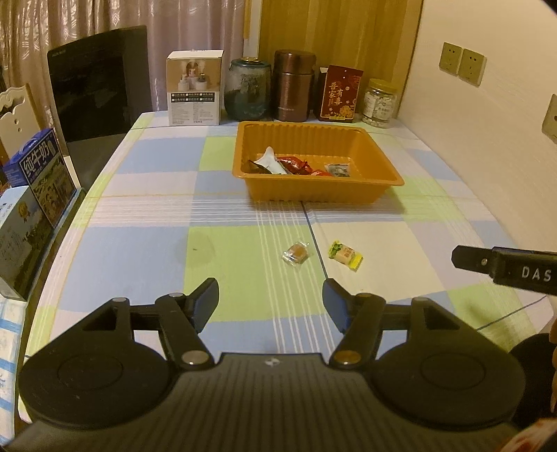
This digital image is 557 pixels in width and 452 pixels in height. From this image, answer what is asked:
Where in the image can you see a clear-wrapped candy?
(296, 253)

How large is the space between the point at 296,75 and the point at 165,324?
2.168ft

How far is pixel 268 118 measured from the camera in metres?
0.679

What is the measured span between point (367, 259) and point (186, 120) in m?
0.531

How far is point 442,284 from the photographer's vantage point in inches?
12.41

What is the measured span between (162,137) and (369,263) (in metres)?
0.522

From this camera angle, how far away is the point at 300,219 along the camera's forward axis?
1.299 ft

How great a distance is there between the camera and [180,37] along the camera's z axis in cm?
116.1

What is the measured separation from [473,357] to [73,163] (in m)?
1.155

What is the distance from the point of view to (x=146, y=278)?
0.291 m

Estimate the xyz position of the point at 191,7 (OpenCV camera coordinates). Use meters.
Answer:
(-0.444, -1.182, 1.029)

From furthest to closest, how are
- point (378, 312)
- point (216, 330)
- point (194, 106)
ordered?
point (194, 106) → point (216, 330) → point (378, 312)

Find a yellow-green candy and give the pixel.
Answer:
[345, 255]

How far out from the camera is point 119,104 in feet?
2.278

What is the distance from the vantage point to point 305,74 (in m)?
0.594

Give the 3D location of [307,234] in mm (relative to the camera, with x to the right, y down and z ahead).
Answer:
(52, 20, 375)

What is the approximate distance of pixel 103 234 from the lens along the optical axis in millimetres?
331

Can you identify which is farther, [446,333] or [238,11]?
[238,11]

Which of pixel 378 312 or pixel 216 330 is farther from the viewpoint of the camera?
pixel 216 330
